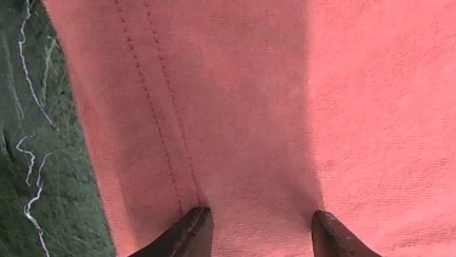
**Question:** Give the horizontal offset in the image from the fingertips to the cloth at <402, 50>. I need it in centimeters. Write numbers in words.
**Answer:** Four centimetres right

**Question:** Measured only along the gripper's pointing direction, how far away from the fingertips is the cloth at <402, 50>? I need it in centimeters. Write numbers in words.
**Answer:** Three centimetres

